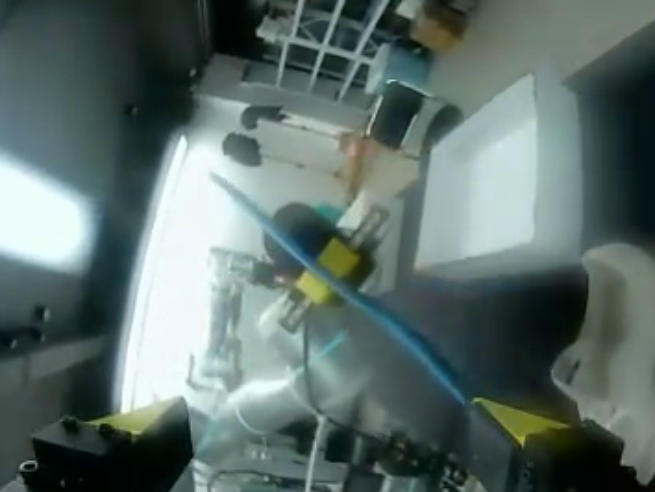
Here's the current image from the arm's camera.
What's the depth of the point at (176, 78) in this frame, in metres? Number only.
4.715
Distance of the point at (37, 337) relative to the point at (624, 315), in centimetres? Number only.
426.5
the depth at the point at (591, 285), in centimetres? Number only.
34.8
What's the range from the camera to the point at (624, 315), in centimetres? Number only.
30.4
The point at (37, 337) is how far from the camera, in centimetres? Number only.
302.9
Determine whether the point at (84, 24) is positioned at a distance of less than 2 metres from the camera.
no
